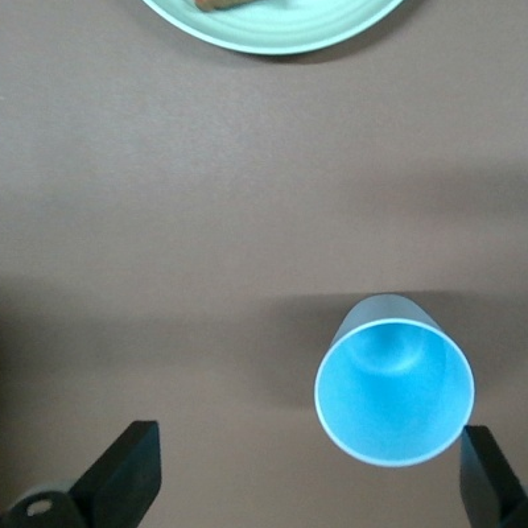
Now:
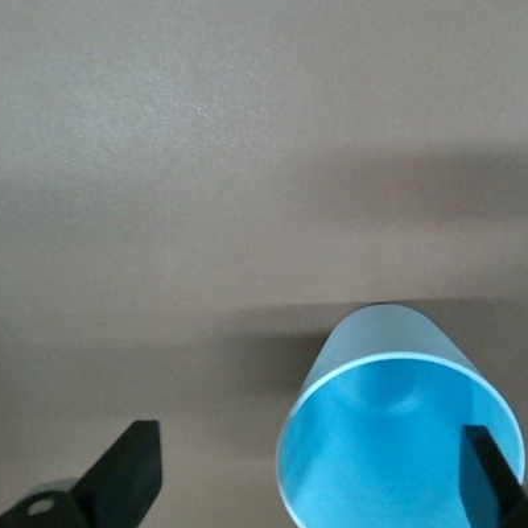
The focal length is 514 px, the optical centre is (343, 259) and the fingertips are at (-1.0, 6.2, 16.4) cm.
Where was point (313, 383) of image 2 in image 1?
[332, 348]
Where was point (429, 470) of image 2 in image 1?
[416, 408]
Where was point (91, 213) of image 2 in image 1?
[175, 227]
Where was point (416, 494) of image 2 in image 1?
[406, 422]
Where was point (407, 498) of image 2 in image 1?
[399, 425]
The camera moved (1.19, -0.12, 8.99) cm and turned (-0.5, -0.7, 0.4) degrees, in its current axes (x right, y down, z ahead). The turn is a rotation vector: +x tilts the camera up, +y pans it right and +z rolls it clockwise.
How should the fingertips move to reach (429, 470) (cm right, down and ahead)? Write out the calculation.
Match in image 1: (416, 408)
Lens distortion: small
Corrected for the turn = (416, 408) rotated by (0.5, 0.7, -0.4) degrees = (423, 403)
Disparity in y = 403 - 470 = -67 px
Pixels from centre = 403 - 259 = 144 px
Depth = (focal length * move down - pixels from centre * move ahead) / disparity = (514 * (-0.12) - 144 * 8.99) / (-67) = (-61.68 - 1294.56) / (-67) = -1356.24 / (-67) = 20.2 cm
Right of the camera = (x - centre x) * depth / focal length = (429 - 343) * 20.2 / 514 = 3.4 cm
Down from the camera = (y - centre y) * depth / focal length = (470 - 259) * 20.2 / 514 = 8.3 cm
Offset = (right, down, depth) - fingertips = (3.4, 8.3, 20.2) - (-1.0, 6.2, 16.4) = (4.4, 2.1, 3.8) cm
Between the fingers? no
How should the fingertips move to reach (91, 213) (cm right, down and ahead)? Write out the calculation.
Match in image 1: (175, 227)
Lens distortion: small
Corrected for the turn = (175, 227) rotated by (0.5, 0.7, -0.4) degrees = (182, 224)
Disparity in x = 182 - 91 = 91 px
Pixels from centre = 182 - 343 = -161 px
Depth = (focal length * move right - pixels from centre * move ahead) / disparity = (514 * 1.19 - (-161) * 8.99) / 91 = (611.66 - (-1447.39)) / 91 = 2059.05 / 91 = 22.6 cm
Right of the camera = (x - centre x) * depth / focal length = (91 - 343) * 22.6 / 514 = -11.1 cm
Down from the camera = (y - centre y) * depth / focal length = (213 - 259) * 22.6 / 514 = -2.0 cm
Offset = (right, down, depth) - fingertips = (-11.1, -2.0, 22.6) - (-1.0, 6.2, 16.4) = (-10.1, -8.2, 6.2) cm
Between the fingers? no
